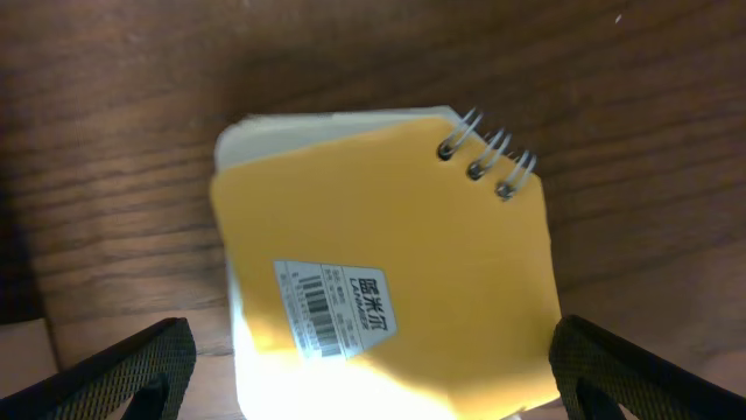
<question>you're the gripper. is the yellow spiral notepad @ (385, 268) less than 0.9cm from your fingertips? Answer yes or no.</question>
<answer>No.</answer>
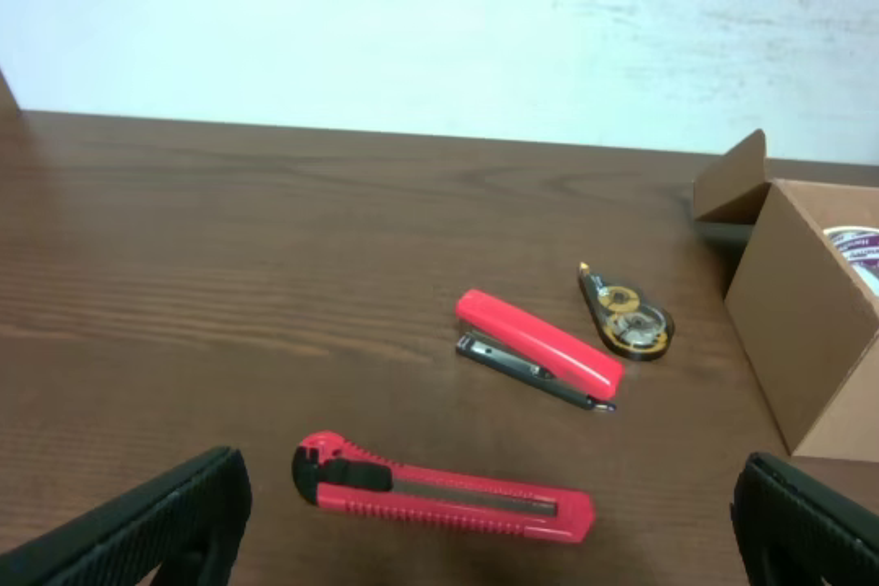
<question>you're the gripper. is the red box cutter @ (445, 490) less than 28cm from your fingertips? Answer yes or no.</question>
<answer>Yes.</answer>
